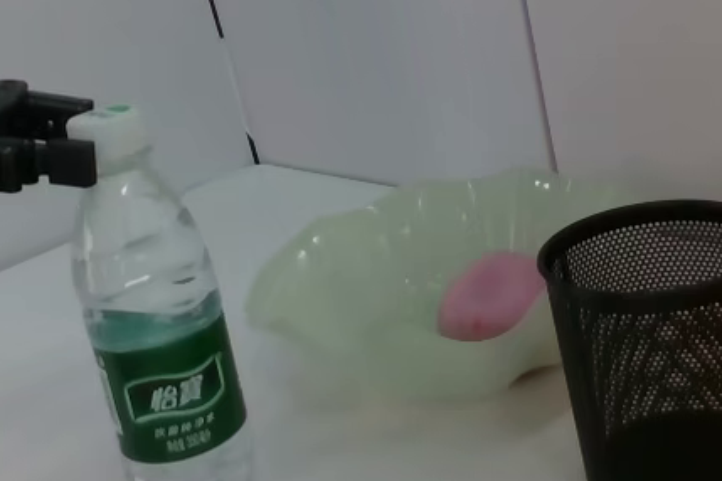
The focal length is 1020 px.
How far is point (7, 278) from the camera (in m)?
0.85
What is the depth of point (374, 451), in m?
0.47
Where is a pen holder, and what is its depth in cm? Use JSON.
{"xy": [665, 291], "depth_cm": 33.6}
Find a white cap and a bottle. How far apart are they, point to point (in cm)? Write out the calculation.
White cap: at (115, 128), depth ~ 40.9 cm
Bottle: at (142, 261), depth ~ 41.0 cm
Offset in the image plane ~ 5.5 cm
Depth offset = 41.0 - 40.9 = 0.1 cm
Total distance = sqrt(offset in the image plane**2 + depth offset**2) = sqrt(5.5**2 + 0.1**2) = 5.5 cm
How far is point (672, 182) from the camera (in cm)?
59.8
